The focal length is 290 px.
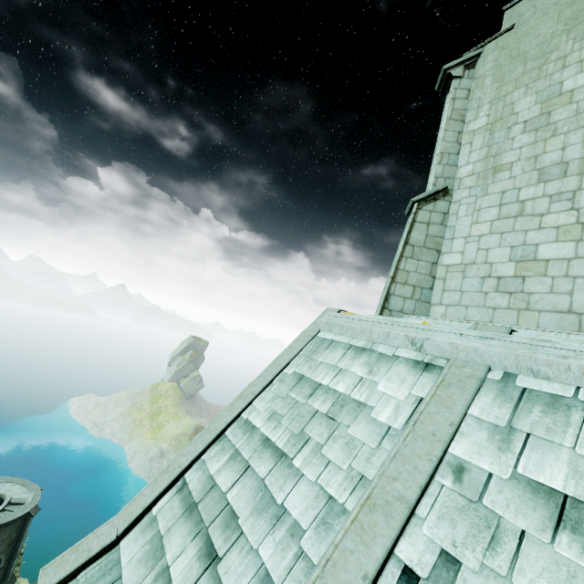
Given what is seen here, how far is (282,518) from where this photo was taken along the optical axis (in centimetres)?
403

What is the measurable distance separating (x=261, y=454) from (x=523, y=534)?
12.1 ft

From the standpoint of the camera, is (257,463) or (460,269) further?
(460,269)

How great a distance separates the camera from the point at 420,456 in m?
3.71

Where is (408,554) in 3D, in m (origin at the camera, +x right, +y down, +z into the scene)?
(1.21, 2.72, 3.03)

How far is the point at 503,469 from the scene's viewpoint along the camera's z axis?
3.21 metres

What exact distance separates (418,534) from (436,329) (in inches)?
124

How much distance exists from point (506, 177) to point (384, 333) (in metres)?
4.88

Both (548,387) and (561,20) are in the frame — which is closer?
(548,387)

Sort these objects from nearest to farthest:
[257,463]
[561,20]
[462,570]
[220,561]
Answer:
1. [462,570]
2. [220,561]
3. [257,463]
4. [561,20]

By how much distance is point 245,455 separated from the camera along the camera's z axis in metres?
5.33

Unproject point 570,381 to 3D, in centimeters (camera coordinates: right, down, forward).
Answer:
(339, 109, 355)

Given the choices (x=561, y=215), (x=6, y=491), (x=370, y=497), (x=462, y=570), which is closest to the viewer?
(x=462, y=570)

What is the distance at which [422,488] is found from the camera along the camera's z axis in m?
3.41

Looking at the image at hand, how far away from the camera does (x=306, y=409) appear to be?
5.51 meters

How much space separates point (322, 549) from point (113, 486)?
238ft

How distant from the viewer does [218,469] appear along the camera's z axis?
5.39m

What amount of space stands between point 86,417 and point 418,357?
9335 cm

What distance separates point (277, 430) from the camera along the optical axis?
17.9 feet

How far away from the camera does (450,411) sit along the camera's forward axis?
4.00 metres

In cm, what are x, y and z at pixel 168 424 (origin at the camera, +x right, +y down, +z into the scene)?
(-2993, 3214, 7069)

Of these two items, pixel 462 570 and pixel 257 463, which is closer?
pixel 462 570

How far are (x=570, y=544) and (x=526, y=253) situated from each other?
17.4 feet
